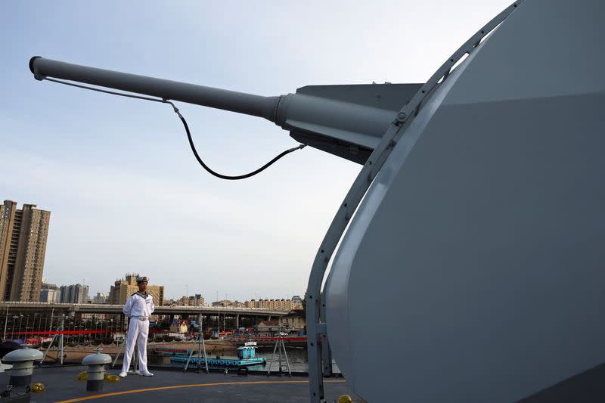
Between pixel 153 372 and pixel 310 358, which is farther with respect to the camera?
pixel 153 372

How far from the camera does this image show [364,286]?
5.44 ft

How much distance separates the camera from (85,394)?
543 centimetres

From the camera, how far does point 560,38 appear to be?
175 centimetres

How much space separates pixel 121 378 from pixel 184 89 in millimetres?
5049

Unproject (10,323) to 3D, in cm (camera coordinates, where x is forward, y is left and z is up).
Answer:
(6706, 4799, -1999)

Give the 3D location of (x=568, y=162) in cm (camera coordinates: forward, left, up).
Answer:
(151, -98, 15)

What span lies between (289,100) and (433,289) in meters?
3.08

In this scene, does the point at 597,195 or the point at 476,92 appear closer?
the point at 597,195

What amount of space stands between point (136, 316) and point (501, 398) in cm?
714

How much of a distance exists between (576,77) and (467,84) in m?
0.40

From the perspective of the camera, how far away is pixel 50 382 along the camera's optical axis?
21.2 ft

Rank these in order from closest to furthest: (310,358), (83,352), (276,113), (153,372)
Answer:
(310,358) < (276,113) < (153,372) < (83,352)

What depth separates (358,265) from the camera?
169cm

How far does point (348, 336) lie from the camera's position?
1707mm

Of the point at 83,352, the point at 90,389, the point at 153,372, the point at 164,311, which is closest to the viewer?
the point at 90,389

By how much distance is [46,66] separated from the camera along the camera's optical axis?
17.5 ft

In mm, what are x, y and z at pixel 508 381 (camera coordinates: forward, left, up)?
(1406, -709, -620)

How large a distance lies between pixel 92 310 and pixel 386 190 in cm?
7426

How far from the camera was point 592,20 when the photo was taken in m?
1.72

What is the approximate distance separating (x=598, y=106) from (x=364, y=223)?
3.28 ft

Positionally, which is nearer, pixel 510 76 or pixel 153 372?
pixel 510 76

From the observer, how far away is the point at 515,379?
140 cm
